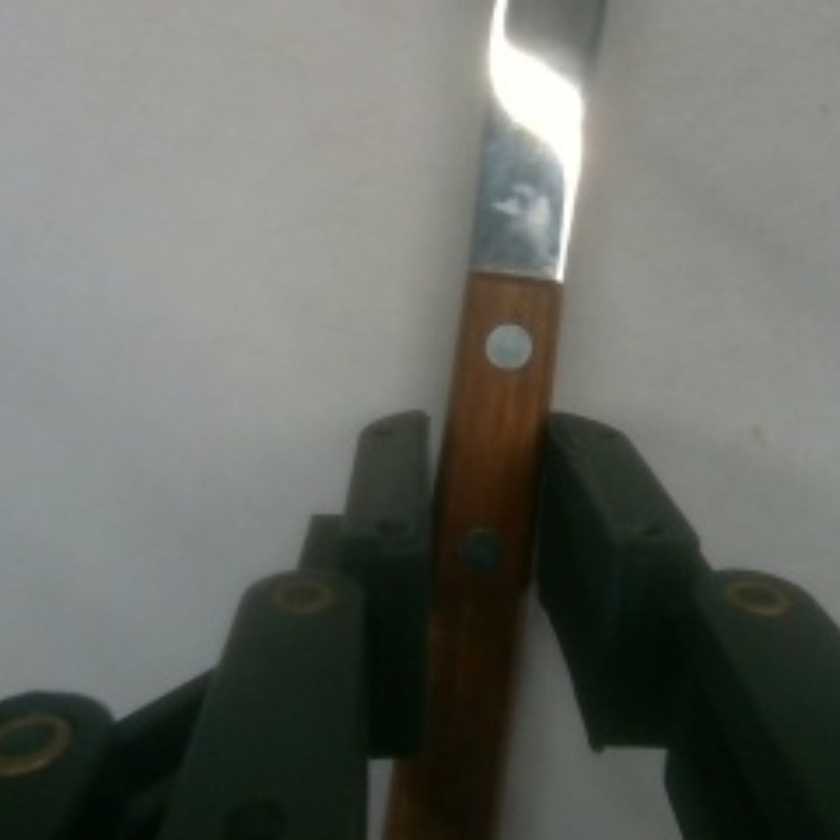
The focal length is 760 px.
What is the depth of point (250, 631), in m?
0.064
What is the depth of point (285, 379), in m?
0.117
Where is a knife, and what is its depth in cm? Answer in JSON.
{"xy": [470, 586], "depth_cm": 9.3}
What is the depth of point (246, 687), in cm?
5.8
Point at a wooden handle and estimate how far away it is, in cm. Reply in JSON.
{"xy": [449, 778], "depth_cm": 9.2}
